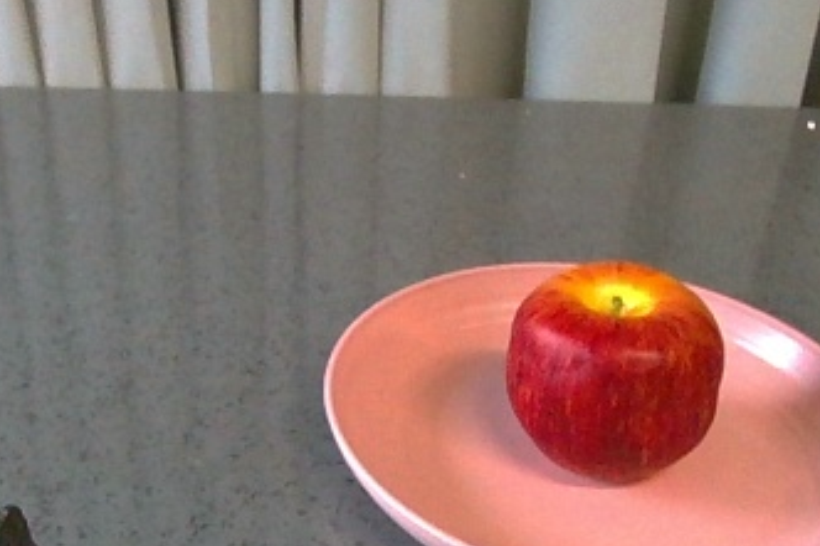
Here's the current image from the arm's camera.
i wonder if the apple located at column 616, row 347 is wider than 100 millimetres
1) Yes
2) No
2) No
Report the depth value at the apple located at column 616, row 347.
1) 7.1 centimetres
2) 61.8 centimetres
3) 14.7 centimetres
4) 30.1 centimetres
4) 30.1 centimetres
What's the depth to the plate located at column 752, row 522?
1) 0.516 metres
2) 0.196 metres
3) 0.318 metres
3) 0.318 metres
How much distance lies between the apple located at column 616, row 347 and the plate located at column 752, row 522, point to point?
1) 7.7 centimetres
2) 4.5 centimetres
1) 7.7 centimetres
